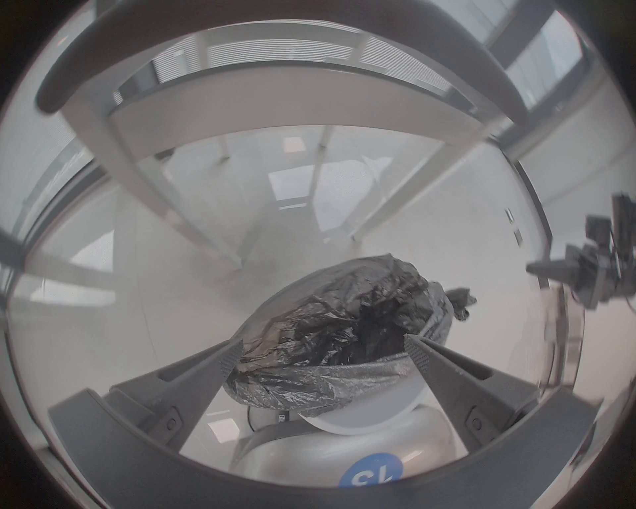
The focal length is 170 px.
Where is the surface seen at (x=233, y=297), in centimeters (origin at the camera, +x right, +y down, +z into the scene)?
(-19.6, 9.9, 37.0)

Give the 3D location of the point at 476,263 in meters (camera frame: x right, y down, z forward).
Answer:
(0.657, 0.036, 0.551)

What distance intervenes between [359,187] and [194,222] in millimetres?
501

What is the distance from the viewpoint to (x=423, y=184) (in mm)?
226

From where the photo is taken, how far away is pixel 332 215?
1.592 feet

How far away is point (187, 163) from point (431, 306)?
2.391ft

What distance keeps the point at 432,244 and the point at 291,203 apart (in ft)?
1.60

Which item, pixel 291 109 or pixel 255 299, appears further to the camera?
pixel 255 299

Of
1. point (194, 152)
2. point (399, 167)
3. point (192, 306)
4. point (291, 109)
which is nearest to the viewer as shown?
point (291, 109)

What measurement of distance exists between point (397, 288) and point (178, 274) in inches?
18.58

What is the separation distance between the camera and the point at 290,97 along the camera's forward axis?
0.279ft

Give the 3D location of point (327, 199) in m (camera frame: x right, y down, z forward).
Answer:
(0.031, -0.165, 0.502)

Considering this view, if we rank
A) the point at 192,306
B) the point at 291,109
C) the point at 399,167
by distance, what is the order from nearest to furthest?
the point at 291,109
the point at 192,306
the point at 399,167

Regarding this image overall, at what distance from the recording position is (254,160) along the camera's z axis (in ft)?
1.62

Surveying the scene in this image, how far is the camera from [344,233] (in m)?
0.47

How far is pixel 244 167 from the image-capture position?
0.48 meters

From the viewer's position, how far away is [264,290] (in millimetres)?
389

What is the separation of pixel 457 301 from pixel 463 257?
34.5 centimetres

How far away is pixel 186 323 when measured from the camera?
326 millimetres

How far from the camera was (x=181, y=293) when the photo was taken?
0.34 meters

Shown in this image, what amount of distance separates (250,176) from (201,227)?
323 millimetres

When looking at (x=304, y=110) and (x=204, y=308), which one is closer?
(x=304, y=110)

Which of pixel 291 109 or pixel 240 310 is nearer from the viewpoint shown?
pixel 291 109
